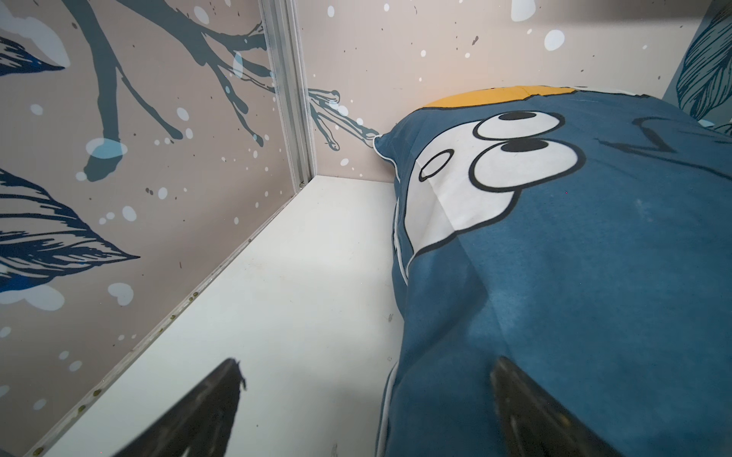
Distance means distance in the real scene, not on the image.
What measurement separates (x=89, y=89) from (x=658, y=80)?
64.3 centimetres

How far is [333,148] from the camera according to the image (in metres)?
0.52

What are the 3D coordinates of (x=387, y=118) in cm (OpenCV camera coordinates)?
(4.2, -17.7, 45.8)

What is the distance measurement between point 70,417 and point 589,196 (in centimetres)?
42.1

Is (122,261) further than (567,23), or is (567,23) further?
(567,23)

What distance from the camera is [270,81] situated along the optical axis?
1.404 feet

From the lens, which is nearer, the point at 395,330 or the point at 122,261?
the point at 395,330

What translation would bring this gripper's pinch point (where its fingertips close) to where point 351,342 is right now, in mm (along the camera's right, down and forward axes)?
(-11, 47, 130)

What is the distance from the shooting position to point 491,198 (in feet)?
0.47

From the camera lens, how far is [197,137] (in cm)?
31.7

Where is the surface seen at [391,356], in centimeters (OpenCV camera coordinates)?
(2.3, 10.4, 21.5)

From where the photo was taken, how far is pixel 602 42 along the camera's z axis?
0.34 m

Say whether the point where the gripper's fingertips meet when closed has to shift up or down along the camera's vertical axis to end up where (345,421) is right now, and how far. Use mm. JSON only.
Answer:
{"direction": "down", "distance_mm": 79}

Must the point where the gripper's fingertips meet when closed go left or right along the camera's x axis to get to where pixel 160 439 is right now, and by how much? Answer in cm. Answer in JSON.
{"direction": "left", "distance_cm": 4.9}

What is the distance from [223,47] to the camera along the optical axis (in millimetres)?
333

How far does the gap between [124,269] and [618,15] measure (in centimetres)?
63.7

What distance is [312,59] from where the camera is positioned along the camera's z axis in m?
0.44

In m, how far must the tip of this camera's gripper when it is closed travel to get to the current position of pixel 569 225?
0.10

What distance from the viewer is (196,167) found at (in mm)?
322

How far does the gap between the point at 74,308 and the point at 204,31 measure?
30.4 cm

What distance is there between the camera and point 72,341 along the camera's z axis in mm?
228

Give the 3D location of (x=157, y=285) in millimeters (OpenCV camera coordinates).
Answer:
(-238, 66, 294)

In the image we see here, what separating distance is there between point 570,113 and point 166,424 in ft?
0.92

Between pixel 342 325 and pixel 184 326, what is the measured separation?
5.92 inches

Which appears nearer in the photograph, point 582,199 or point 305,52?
point 582,199

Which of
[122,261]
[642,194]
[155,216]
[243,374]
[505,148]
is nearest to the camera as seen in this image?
[642,194]

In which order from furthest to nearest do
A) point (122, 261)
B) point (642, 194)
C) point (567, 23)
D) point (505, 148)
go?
point (567, 23) > point (122, 261) > point (505, 148) > point (642, 194)
